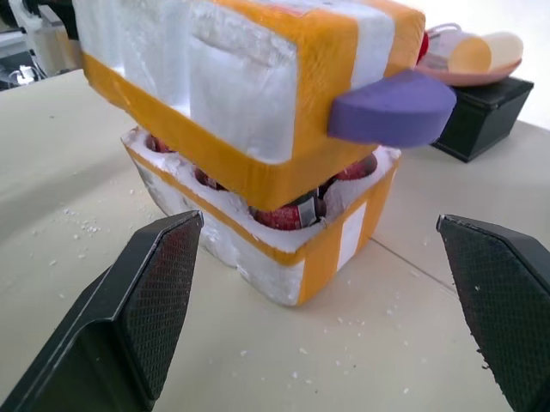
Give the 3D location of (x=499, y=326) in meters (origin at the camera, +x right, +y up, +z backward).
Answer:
(0.050, -0.026, -0.073)

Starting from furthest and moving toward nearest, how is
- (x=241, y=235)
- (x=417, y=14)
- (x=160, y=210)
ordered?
(x=160, y=210) > (x=241, y=235) > (x=417, y=14)

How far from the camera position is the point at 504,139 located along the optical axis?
0.539 m

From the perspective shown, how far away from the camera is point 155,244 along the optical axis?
7.3 centimetres

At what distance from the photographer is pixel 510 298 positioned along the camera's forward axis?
0.070 metres

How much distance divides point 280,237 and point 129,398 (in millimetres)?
194

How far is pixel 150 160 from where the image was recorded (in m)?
0.322

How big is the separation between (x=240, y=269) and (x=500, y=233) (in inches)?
10.26

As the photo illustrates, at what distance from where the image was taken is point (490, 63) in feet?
1.596

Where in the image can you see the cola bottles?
[284, 214]

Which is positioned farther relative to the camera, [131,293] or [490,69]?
[490,69]

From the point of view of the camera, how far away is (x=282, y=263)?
25.8 cm

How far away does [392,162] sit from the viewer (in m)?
0.312

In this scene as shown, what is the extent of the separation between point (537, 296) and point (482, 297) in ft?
0.056

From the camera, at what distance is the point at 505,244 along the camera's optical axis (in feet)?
0.246

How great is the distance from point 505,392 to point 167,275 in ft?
0.248

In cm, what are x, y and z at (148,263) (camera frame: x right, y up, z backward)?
(-2.4, -1.1, -6.7)

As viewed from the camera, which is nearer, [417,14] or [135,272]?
[135,272]
